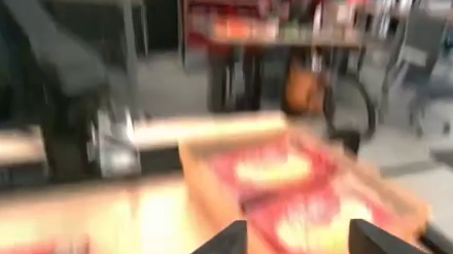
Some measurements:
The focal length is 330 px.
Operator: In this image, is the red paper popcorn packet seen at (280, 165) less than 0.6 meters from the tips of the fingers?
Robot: yes
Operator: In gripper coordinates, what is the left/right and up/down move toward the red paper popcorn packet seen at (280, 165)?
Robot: 0.009 meters to the right, 0.085 meters down
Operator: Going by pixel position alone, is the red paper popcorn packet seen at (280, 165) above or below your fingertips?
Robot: above
